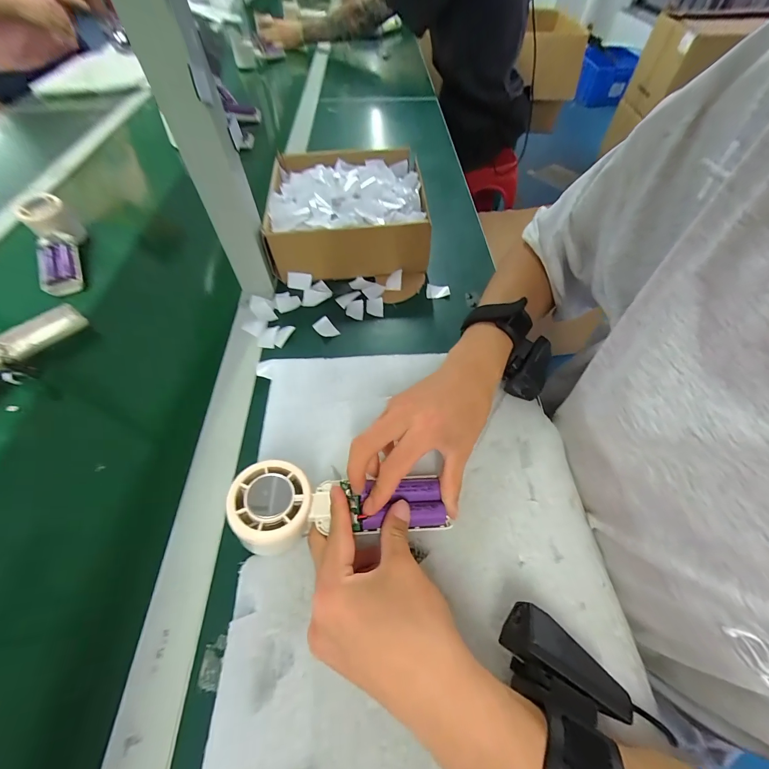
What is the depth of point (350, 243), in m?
0.44
